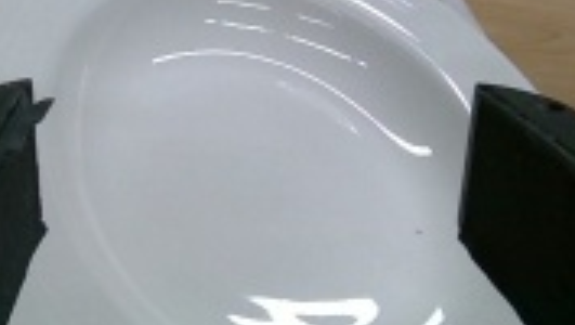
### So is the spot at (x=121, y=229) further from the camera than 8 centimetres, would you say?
Yes

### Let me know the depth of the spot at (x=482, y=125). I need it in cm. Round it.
10 centimetres

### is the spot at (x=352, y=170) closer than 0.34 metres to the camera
Yes

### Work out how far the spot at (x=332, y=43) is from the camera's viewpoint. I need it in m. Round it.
0.26 metres

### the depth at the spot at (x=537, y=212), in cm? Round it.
9 centimetres

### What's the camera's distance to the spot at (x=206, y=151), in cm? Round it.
22 centimetres

